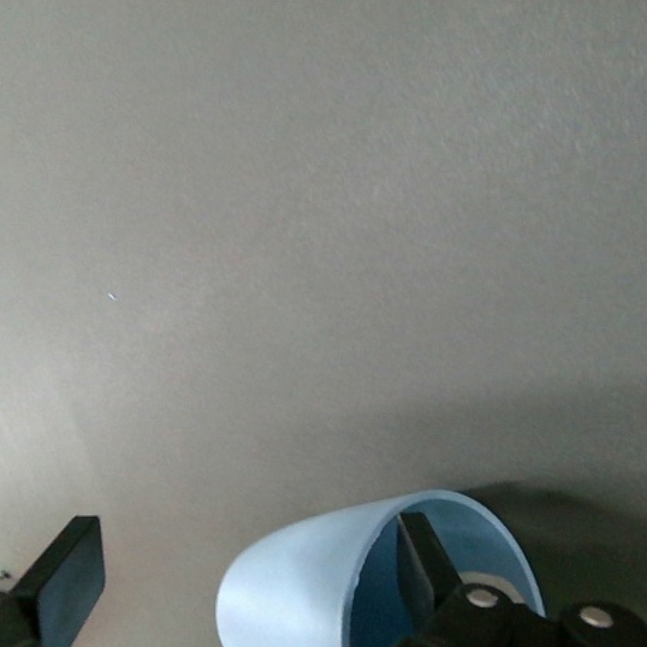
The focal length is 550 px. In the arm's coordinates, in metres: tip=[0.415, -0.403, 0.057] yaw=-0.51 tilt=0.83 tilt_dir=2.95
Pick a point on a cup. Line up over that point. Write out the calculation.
Cup: at (302, 602)
Spot straight below the gripper: (331, 503)
Gap right in the picture ≈ 0.020 m, after correcting for the viewing angle (in raw pixels, the point is left of the landing spot)
Gap up in the picture ≈ -0.006 m
Picture right, in the arm's axes = (cos(yaw), sin(yaw)) = (cos(-0.51), sin(-0.51)) = (0.873, -0.488)
Picture up, in the arm's axes = (-sin(yaw), cos(yaw)) = (0.488, 0.873)
Move = gap right × picture right + gap up × picture up = 0.020 × (0.873, -0.488) + (-0.006) × (0.488, 0.873) = (0.015, -0.015) m
New position = tip + move = (0.415, -0.403) + (0.015, -0.015) = (0.430, -0.418) m
Distance to move = √(0.015² + (-0.015)²) = 0.021 m
Lined up to begin with (within 0.02 m)? 0.021 ≥ 0.02, so no
